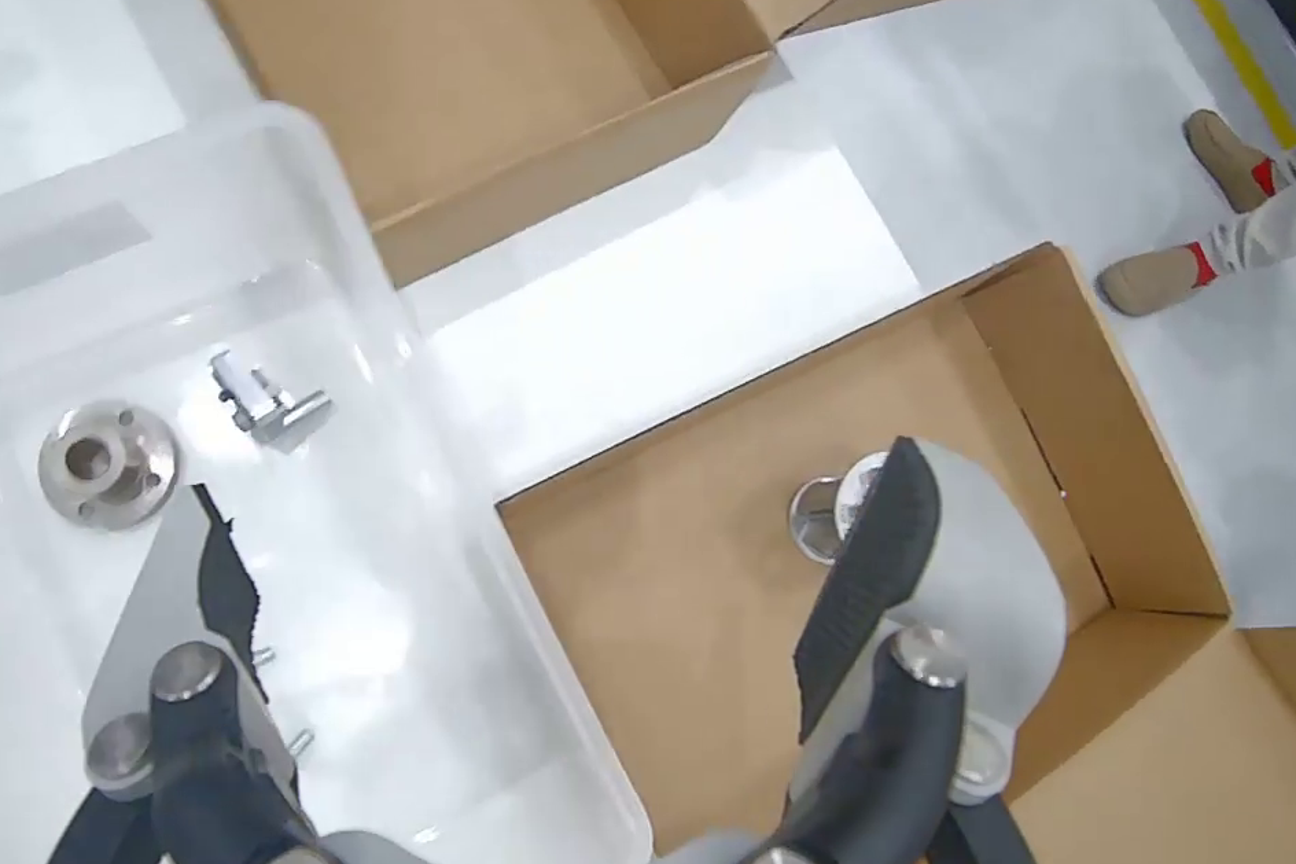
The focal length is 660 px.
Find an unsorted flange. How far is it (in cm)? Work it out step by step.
Position in the image: (110, 459)
Edges: (108, 403), (108, 530)
Apparent size = 530 − 403 = 127 px
True size ≈ 5.6 cm
Distance = focal length × true size ÷ apparent size = 660 × 5.6 ÷ 127 = 29.1 cm
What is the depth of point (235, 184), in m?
0.245
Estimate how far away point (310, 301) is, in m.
0.314
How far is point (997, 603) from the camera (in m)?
0.082
